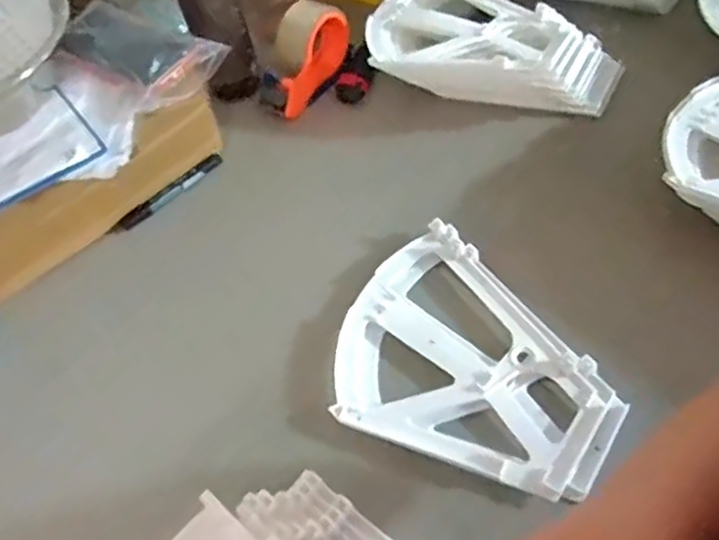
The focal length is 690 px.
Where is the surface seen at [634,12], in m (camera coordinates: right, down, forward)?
(0.378, -0.354, 0.922)

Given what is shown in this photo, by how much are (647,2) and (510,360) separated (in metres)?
0.58

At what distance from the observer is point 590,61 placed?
2.706 ft

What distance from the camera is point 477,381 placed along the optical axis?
605mm

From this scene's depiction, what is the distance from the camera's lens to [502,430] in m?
0.58

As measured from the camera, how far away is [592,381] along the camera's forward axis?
0.59 meters

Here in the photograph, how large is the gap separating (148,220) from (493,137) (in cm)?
40.9

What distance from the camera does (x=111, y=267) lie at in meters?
0.76

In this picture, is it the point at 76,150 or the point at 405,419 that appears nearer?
the point at 405,419

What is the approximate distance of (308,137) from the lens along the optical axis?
85.7 centimetres

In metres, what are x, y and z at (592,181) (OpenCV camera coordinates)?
(0.251, -0.095, 0.732)

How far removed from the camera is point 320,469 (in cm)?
58.3

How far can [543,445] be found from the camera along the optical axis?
0.56 metres

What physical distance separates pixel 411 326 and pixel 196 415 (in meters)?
0.21

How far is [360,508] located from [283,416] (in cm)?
11.4

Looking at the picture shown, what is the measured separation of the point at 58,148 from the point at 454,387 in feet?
1.41

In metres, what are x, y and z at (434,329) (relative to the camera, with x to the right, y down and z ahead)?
(0.071, 0.056, 0.649)

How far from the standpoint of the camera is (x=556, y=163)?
2.454 ft

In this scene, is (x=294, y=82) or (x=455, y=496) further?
(x=294, y=82)

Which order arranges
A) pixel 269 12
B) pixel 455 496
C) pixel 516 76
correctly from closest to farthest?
1. pixel 455 496
2. pixel 516 76
3. pixel 269 12

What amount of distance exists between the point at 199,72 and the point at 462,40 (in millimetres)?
292

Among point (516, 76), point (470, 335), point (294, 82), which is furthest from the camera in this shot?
point (294, 82)
